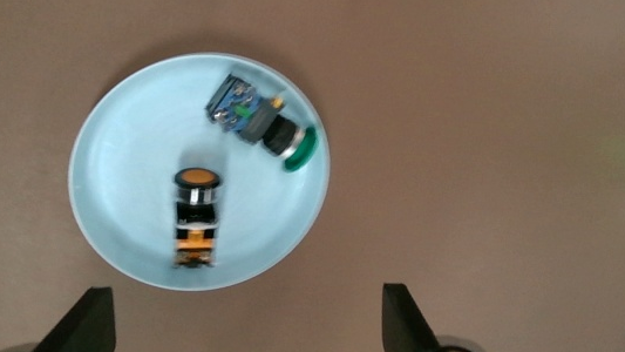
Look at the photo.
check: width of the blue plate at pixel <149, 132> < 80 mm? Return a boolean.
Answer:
false
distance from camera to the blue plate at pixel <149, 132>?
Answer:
326 mm
